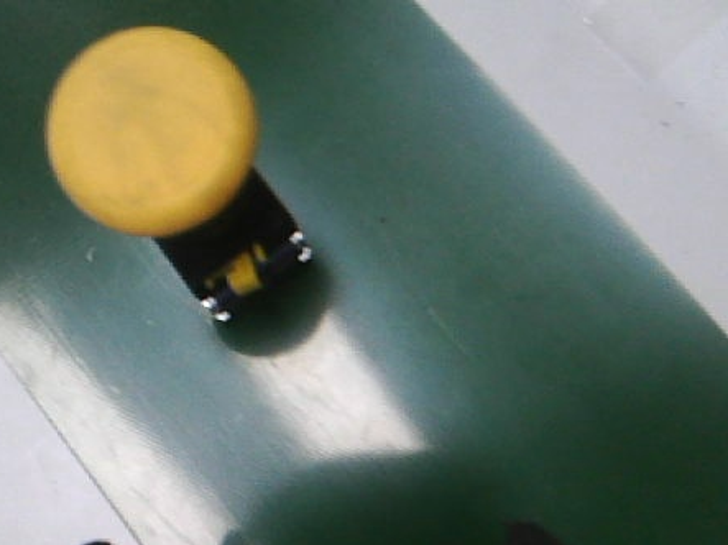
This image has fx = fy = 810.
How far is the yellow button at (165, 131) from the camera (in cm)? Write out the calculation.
Actual span ≈ 3.7 cm
Endpoints: (46, 131), (257, 131)
Span in the image = 257 - 46 = 211 px
Distance = focal length * actual span / span in the image = 810 * 3.7 / 211 = 14.2 cm
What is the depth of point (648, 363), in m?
0.197
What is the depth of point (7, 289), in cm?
21.7
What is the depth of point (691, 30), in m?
0.280
